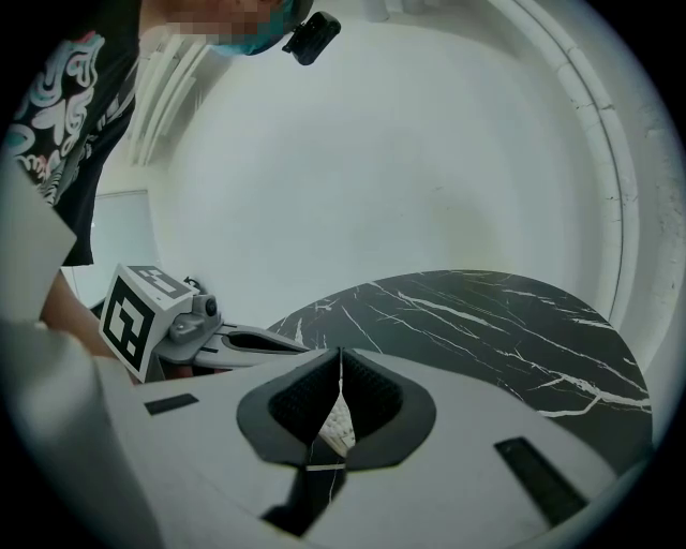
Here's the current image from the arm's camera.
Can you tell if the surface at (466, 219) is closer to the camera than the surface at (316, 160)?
yes
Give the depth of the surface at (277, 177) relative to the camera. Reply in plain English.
It's roughly 66.1 cm from the lens.
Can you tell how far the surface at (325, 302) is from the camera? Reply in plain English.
Close to 59.7 cm.
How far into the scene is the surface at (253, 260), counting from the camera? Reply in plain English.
Roughly 84.3 cm from the viewpoint.
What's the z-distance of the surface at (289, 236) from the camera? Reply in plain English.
The camera is 71.9 cm from the surface at (289, 236).
